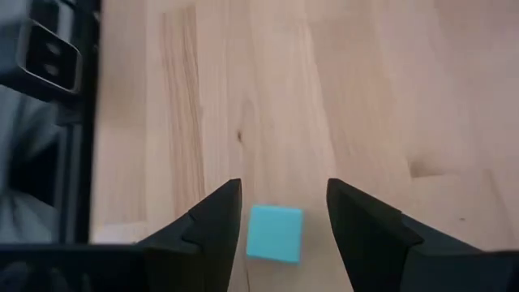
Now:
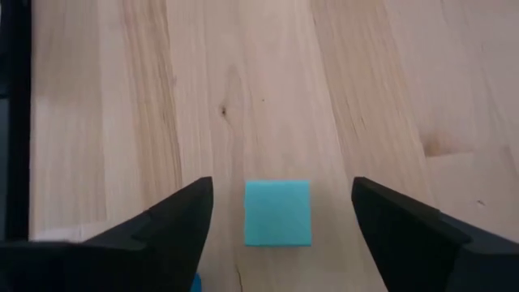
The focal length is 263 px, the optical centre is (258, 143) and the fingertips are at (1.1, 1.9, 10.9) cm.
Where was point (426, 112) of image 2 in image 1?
[414, 138]
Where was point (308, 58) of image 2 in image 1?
[310, 93]
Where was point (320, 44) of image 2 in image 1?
[321, 81]
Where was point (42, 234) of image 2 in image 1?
[99, 228]
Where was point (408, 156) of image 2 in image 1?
[396, 176]
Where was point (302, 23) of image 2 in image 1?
[306, 63]
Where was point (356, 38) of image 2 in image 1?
[353, 76]
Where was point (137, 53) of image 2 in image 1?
[174, 88]
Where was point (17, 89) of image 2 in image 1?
[86, 117]
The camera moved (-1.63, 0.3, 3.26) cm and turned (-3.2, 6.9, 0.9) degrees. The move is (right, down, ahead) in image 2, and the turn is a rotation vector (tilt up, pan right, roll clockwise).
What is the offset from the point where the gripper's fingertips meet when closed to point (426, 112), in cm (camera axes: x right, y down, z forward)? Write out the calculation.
Match in image 1: (414, 138)
Lens distortion: small
Corrected for the turn = (414, 138) rotated by (3.2, -6.9, -0.9) degrees = (374, 122)
Parallax in x = 374 − 426 = -52 px
Pixels from centre = 374 − 258 = 116 px
Depth = (focal length × move right − pixels from centre × move ahead) ÷ parallax = (263 × (-1.63) − 116 × 3.26) ÷ (-52) = (-428.69 − 378.16) ÷ (-52) = -806.85 ÷ (-52) = 15.5 cm
Right of the camera = (x − centre x) × depth ÷ focal length = (426 − 258) × 15.5 ÷ 263 = 9.9 cm
Down from the camera = (y − centre y) × depth ÷ focal length = (112 − 143) × 15.5 ÷ 263 = -1.8 cm
Offset = (right, down, depth) − fingertips = (9.9, -1.8, 15.5) − (1.1, 1.9, 10.9) = (8.8, -3.7, 4.6) cm
Between the fingers? no
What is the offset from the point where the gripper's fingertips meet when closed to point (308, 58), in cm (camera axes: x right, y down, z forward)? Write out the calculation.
Match in image 1: (310, 93)
Lens distortion: small
Corrected for the turn = (310, 93) rotated by (3.2, -6.9, -0.9) degrees = (277, 78)
Parallax in x = 277 − 308 = -31 px
Pixels from centre = 277 − 258 = 19 px
Depth = (focal length × move right − pixels from centre × move ahead) ÷ parallax = (263 × (-1.63) − 19 × 3.26) ÷ (-31) = (-428.69 − 61.94) ÷ (-31) = -490.63 ÷ (-31) = 15.8 cm
Right of the camera = (x − centre x) × depth ÷ focal length = (308 − 258) × 15.8 ÷ 263 = 3.0 cm
Down from the camera = (y − centre y) × depth ÷ focal length = (58 − 143) × 15.8 ÷ 263 = -5.1 cm
Offset = (right, down, depth) − fingertips = (3.0, -5.1, 15.8) − (1.1, 1.9, 10.9) = (1.9, -7.0, 4.9) cm
Between the fingers? no
